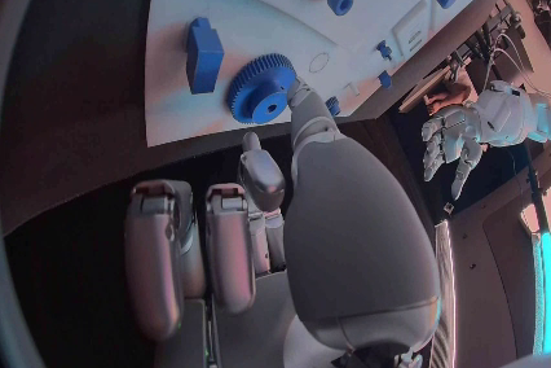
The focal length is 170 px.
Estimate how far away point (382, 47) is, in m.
0.19
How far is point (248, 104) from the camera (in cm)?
13.1
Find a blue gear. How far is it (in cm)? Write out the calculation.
Pixel: (263, 87)
Endpoints: (236, 121), (287, 58)
Size in the image = √((287 − 236)² + (121 − 58)²) = 81 px
Real size ≈ 5.8 cm
Depth = focal length × real size / size in the image = 170 × 5.8 / 81 = 12.2 cm
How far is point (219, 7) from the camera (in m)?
0.07
